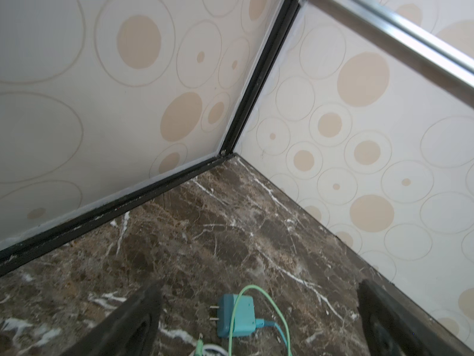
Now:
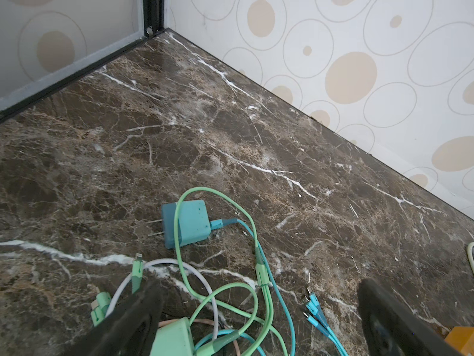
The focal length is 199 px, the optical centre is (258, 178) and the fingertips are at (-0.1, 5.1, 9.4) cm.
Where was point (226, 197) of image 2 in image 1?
[269, 299]
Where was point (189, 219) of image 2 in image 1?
[242, 313]
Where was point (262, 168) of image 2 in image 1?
[295, 277]
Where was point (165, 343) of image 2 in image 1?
out of view
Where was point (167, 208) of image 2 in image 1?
[227, 298]
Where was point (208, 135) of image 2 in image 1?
[256, 239]
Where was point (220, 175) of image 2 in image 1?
[263, 276]
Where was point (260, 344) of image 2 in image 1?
out of view
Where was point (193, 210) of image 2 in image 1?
[245, 305]
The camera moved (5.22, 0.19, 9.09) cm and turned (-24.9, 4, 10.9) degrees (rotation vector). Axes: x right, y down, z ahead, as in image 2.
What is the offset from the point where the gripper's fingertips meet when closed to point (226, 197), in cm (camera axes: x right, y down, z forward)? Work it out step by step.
Same point in image 1: (269, 299)
Lens distortion: small
Corrected for the turn = (269, 299) rotated by (24.9, -4, -10.9) degrees = (266, 198)
Shift in x = 266 − 226 = 40 px
Pixels from centre = 266 − 258 = 8 px
Depth = (focal length × move right − pixels from centre × move ahead) / shift = (199 × 5.22 − 8 × 9.09) / 40 = (1038.78 − 72.72) / 40 = 966.06 / 40 = 24.2 cm
Right of the camera ≈ -4.0 cm
Down from the camera ≈ 2.2 cm
From the fingertips = (right, down, depth) − fingertips = (-4.0, 2.2, 24.2) − (-0.1, 5.1, 9.4) = (-3.9, -2.9, 14.8) cm
Between the fingers? no
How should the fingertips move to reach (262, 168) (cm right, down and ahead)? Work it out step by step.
Same point in image 1: (295, 277)
Lens distortion: small
Corrected for the turn = (295, 277) rotated by (24.9, -4, -10.9) degrees = (286, 177)
Shift in x = 286 − 262 = 24 px
Pixels from centre = 286 − 258 = 28 px
Depth = (focal length × move right − pixels from centre × move ahead) / shift = (199 × 5.22 − 28 × 9.09) / 24 = (1038.78 − 254.52) / 24 = 784.26 / 24 = 32.7 cm
Right of the camera ≈ 0.6 cm
Down from the camera ≈ -1.5 cm
From the fingertips = (right, down, depth) − fingertips = (0.6, -1.5, 32.7) − (-0.1, 5.1, 9.4) = (0.7, -6.6, 23.3) cm
Between the fingers? no
